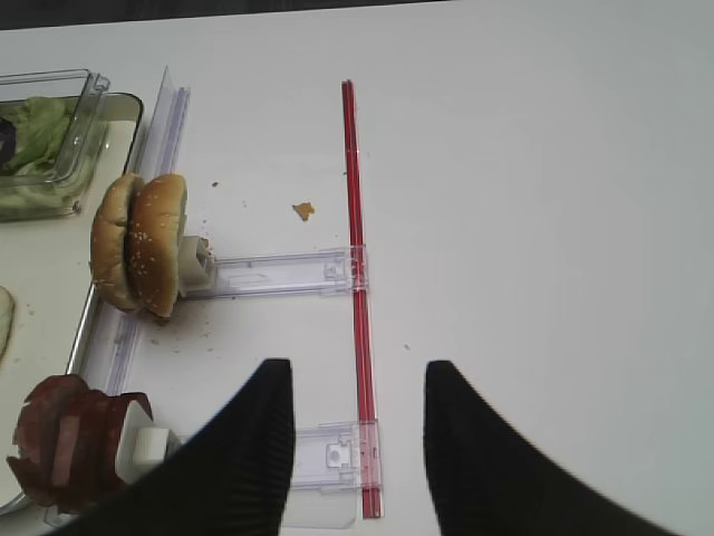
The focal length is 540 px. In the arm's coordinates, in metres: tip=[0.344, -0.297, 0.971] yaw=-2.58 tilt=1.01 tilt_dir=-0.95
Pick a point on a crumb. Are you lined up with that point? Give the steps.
Crumb: at (302, 209)
Going straight down, the gripper lands at: (392, 533)
Gap right in the picture ≈ -0.064 m
Gap up in the picture ≈ 0.233 m
Picture right, in the arm's axes = (cos(yaw), sin(yaw)) = (cos(-2.58), sin(-2.58)) = (-0.846, -0.533)
Picture up, in the arm's axes = (-sin(yaw), cos(yaw)) = (0.533, -0.846)
Move = gap right × picture right + gap up × picture up = -0.064 × (-0.846, -0.533) + 0.233 × (0.533, -0.846) = (0.178, -0.163) m
Goal = tip + move = (0.344, -0.297) + (0.178, -0.163) = (0.522, -0.460) m
Length of the move = √(0.178² + (-0.163)²) = 0.241 m
Lined up (within 0.02 m)? 0.241 ≥ 0.02, so no
